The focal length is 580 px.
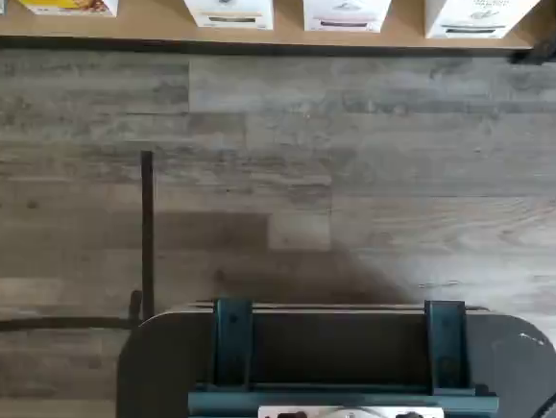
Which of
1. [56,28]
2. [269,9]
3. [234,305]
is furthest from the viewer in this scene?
[56,28]

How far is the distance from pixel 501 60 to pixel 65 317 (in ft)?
2.835

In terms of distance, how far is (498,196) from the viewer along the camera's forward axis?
97.6cm

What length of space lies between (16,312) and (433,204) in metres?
0.741

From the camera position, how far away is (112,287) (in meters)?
1.009

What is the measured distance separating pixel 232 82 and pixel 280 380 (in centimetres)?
56.2

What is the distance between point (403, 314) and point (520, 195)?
18.12 inches

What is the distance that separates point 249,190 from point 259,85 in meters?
0.182

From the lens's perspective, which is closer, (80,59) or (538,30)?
(538,30)

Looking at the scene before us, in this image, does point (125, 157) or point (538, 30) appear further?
point (125, 157)

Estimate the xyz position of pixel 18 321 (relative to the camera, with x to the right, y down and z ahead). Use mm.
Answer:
(-447, 194, 1016)

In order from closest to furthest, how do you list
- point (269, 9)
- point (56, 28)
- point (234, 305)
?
point (234, 305), point (269, 9), point (56, 28)

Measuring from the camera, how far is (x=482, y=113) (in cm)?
98.2

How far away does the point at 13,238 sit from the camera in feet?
3.353

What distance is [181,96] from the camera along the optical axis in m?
1.011

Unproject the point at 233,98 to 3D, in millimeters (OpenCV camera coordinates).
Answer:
(-76, -190, 1006)

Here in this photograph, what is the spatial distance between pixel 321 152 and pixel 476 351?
0.472 meters

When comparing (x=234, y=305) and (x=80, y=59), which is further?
(x=80, y=59)

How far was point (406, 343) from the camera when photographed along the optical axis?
622mm

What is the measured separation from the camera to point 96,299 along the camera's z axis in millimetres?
1010

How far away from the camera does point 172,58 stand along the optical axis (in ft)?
3.320

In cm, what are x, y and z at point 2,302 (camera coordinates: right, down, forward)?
(-47.5, 16.1, 101.9)

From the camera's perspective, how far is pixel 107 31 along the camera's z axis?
3.134 feet
